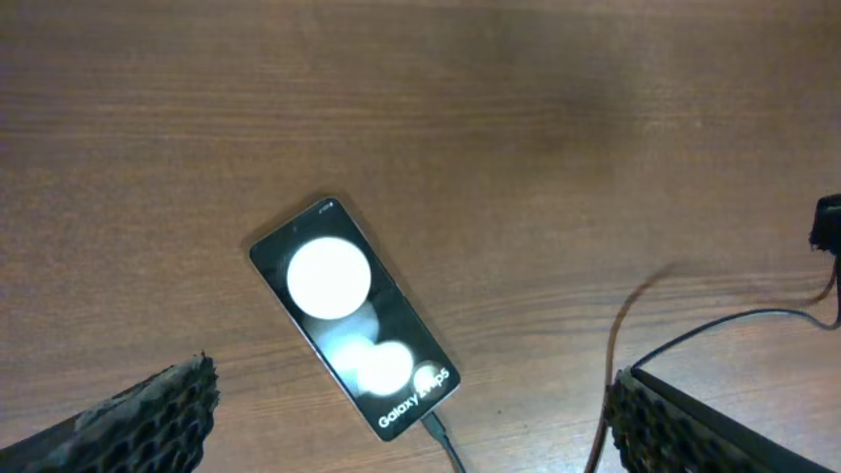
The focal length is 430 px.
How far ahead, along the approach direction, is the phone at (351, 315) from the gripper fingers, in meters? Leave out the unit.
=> 0.169
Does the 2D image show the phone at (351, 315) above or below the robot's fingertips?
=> above
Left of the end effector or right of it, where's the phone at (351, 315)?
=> left
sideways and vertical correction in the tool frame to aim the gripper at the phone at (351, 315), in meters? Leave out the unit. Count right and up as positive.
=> [-0.048, -0.105]
